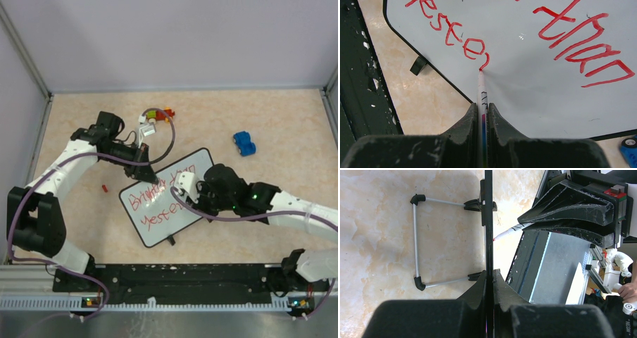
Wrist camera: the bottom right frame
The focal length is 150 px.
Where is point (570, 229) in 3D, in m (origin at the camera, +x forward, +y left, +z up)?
(0.198, -0.104, 0.032)

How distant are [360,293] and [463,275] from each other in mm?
164

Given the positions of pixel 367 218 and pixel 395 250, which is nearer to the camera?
pixel 367 218

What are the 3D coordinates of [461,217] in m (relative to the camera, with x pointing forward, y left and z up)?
(0.303, 0.060, 0.073)

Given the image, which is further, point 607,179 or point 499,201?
point 499,201

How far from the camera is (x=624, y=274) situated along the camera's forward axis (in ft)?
2.886

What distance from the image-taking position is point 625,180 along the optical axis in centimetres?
16.9

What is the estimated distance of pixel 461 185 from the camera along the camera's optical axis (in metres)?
0.302

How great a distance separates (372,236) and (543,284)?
0.470 m

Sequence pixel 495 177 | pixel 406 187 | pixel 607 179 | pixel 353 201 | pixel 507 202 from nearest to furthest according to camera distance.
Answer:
pixel 607 179 → pixel 353 201 → pixel 406 187 → pixel 495 177 → pixel 507 202

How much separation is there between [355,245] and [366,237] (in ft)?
0.051

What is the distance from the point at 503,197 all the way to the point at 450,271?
0.223m

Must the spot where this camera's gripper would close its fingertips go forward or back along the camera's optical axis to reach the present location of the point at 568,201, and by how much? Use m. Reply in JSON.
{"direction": "forward", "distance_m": 0.054}

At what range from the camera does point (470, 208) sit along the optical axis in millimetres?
311

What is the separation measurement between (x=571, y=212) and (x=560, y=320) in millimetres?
180

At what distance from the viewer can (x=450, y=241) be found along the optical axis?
0.291 metres

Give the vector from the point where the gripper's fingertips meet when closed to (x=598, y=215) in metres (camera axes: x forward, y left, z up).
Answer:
(0.003, -0.109, 0.058)

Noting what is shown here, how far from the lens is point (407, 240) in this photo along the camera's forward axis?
0.798ft

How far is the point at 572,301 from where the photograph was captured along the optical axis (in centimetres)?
66.3

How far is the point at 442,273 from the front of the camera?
0.927 ft

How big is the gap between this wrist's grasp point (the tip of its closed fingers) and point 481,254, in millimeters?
193

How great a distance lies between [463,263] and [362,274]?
161 millimetres

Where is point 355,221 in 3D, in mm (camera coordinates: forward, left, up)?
(201, 182, 44)

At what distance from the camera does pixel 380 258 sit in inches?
8.67

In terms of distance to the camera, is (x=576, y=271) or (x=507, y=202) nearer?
(x=507, y=202)

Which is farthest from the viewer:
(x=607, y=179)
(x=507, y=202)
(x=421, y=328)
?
(x=507, y=202)

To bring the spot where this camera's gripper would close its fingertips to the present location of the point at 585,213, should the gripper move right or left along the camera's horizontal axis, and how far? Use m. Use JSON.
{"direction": "right", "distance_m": 0.103}
